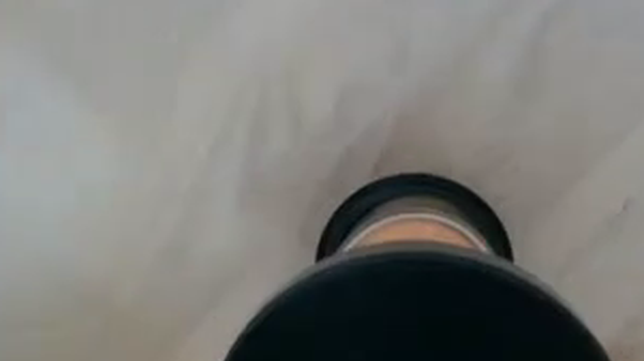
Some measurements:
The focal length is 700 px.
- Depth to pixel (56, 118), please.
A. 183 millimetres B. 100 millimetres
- A
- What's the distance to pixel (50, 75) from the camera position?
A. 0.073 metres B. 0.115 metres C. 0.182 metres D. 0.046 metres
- C
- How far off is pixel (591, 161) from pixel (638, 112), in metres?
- 0.015 metres
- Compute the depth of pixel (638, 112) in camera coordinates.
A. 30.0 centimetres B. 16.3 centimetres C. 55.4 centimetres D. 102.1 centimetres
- B
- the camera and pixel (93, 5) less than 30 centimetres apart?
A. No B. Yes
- B
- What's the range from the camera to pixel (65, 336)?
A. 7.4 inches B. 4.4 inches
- A
